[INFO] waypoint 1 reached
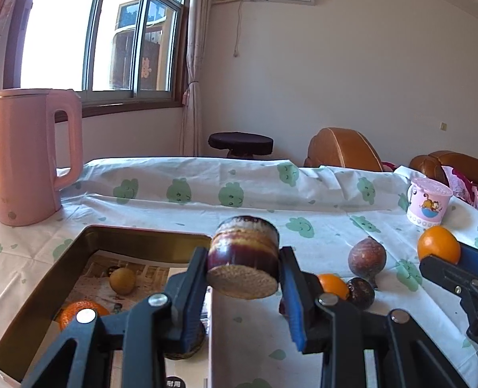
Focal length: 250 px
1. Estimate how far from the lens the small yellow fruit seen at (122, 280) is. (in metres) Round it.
About 0.2 m.
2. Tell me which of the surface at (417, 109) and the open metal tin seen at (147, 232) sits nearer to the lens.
The open metal tin seen at (147, 232).
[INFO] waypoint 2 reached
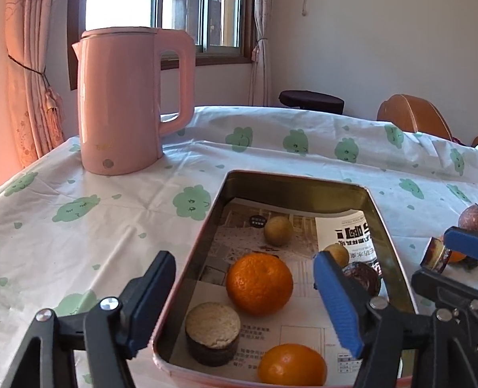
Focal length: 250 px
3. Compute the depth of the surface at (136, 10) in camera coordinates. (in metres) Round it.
About 1.0 m.
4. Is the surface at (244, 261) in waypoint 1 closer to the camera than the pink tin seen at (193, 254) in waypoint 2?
Yep.
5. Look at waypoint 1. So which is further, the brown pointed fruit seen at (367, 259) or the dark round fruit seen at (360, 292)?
The brown pointed fruit.
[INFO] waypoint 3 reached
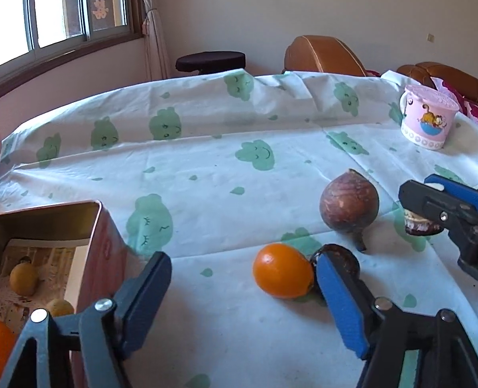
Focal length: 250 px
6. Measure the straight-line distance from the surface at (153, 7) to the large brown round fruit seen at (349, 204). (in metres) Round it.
About 2.4 m.
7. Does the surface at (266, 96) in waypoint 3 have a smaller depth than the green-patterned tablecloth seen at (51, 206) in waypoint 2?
Nope.
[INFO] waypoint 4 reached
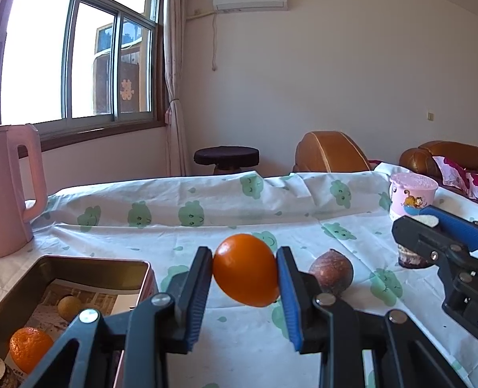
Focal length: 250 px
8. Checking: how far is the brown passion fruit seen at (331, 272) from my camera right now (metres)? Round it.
About 0.2 m.
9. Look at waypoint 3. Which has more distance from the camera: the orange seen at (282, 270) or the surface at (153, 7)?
The surface at (153, 7).
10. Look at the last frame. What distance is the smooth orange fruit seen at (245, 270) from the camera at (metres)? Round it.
About 0.1 m.
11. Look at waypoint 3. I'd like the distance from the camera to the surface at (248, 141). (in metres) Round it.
About 0.3 m.
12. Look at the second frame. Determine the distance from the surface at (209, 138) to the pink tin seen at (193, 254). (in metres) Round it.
About 0.3 m.
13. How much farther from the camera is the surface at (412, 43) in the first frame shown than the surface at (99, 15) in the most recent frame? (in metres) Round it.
0.6 m.
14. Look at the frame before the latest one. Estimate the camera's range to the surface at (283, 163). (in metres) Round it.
About 0.3 m.
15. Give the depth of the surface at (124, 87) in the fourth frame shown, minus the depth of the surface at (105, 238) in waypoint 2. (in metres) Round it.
1.5 m.
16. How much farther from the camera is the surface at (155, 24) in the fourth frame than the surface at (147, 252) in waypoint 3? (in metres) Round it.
1.7 m.
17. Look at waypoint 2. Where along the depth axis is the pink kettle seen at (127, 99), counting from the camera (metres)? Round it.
About 0.3 m.
